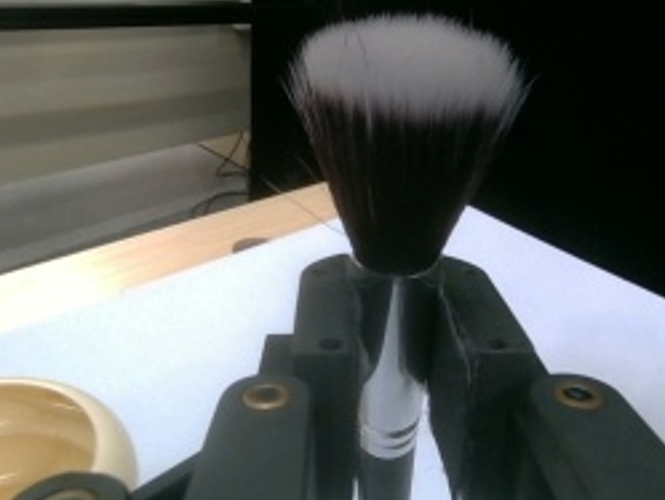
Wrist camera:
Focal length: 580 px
Estimate how far from the lens the point at (556, 167) is. Give it in centimeters. Reply in plain English. The depth of the point at (556, 167) is 111.8 centimetres.
So how far away from us is the point at (348, 375) in this picture? Give it in centimeters. Reply in plain English. In camera coordinates, the point at (348, 375) has a depth of 7.6 centimetres.
How far is the makeup brush near (407, 148) away from the point at (556, 447)? Give it in centimeters. Reply in plain English. The segment joining the makeup brush near (407, 148) and the point at (556, 447) has a length of 4.0 centimetres.
Judge whether the makeup brush near (407, 148) lies more than 10 centimetres away from the camera. Return a boolean. false
